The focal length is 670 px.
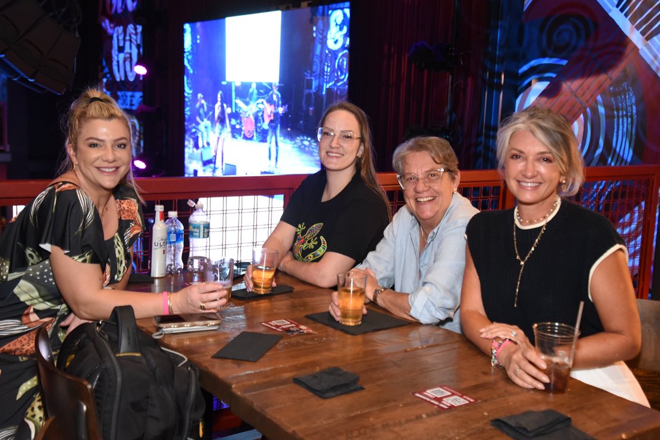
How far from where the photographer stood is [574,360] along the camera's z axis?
1.95 meters

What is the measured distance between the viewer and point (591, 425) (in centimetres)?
148

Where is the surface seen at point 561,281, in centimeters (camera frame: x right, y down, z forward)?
(73, 19, 210)

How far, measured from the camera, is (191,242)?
126 inches

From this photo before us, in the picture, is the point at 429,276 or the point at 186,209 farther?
the point at 186,209

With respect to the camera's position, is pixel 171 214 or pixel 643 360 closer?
pixel 643 360

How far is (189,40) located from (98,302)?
7.33 metres

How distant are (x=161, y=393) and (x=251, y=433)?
1.52 meters

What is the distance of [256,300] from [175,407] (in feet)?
2.54

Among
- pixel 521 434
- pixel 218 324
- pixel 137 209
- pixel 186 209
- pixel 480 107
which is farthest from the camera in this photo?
pixel 186 209

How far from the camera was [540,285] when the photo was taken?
2.13 m

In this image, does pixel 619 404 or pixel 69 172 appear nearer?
pixel 619 404

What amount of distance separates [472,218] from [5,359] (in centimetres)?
159

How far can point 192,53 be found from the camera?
8.81m

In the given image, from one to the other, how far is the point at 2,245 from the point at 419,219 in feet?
4.73

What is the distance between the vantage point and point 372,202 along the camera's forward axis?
2958 millimetres

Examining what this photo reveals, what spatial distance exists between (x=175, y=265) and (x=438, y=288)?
1.14 m

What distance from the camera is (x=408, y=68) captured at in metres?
6.05

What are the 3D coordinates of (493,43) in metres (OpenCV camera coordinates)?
(1.34, -1.44, 5.45)

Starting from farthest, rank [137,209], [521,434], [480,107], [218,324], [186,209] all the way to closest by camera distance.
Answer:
[186,209]
[480,107]
[137,209]
[218,324]
[521,434]

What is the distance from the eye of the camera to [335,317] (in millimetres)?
2165

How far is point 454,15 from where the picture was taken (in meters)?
5.32

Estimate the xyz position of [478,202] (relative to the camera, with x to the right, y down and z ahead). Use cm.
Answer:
(104, -12, 470)
